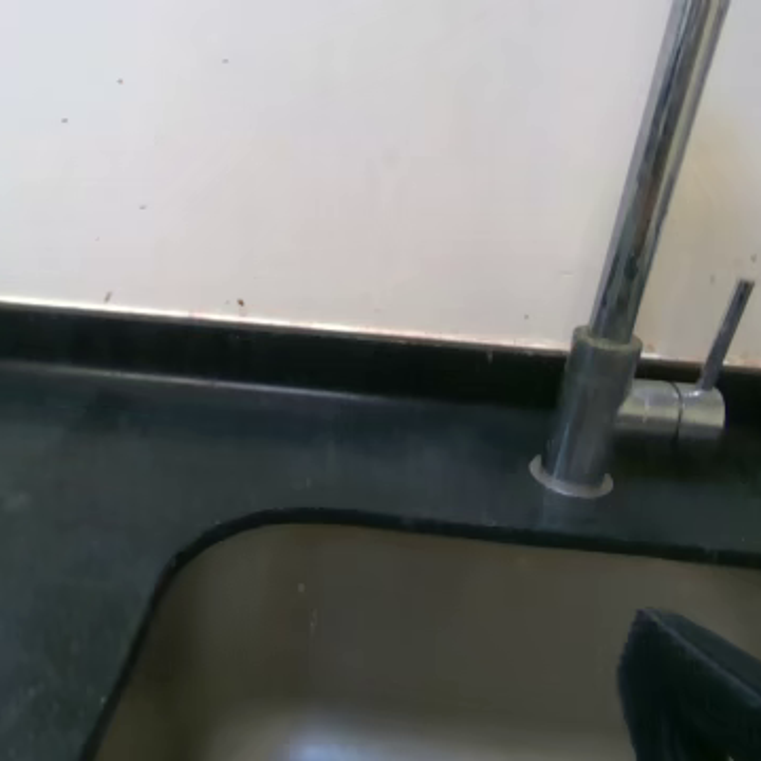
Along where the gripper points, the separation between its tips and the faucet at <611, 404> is 26.4 cm.
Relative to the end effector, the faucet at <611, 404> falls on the right.
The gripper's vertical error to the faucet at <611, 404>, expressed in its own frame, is 11.2 cm down.
